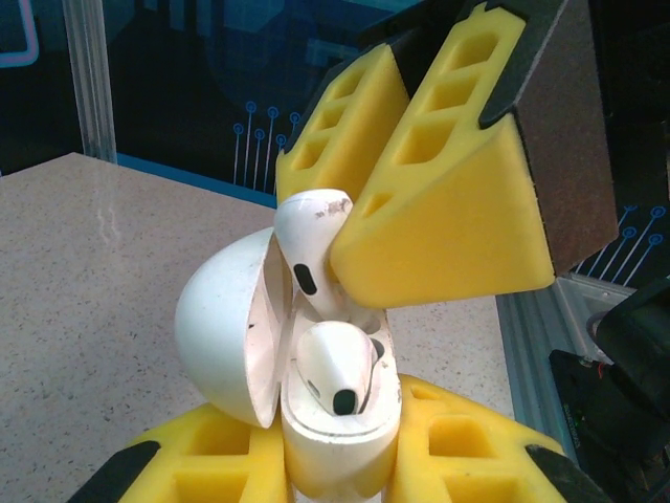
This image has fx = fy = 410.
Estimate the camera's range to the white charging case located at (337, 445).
about 5.9 centimeters
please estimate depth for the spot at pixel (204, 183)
about 69.5 centimeters
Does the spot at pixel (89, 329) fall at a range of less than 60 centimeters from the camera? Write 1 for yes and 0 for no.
1
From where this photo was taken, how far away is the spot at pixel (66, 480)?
about 26.3 centimeters
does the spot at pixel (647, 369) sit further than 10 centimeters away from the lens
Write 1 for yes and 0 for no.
1
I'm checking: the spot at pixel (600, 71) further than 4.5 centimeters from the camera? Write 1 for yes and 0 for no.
1
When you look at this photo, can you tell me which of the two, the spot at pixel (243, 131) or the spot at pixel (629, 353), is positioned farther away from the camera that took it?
the spot at pixel (243, 131)
